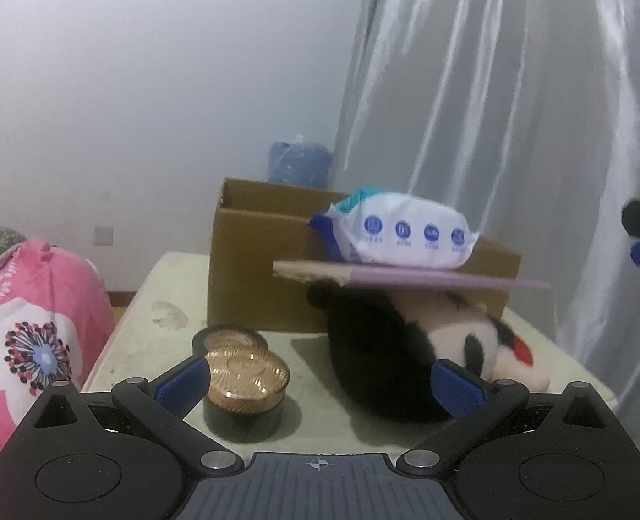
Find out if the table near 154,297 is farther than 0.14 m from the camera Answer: yes
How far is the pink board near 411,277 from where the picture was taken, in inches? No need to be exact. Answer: 7 in
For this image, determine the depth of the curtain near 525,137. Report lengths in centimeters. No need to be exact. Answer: 54 cm
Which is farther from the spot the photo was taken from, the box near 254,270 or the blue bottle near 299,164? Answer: the blue bottle
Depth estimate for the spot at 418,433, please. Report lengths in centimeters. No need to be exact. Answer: 22 cm
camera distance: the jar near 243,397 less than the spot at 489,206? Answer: yes
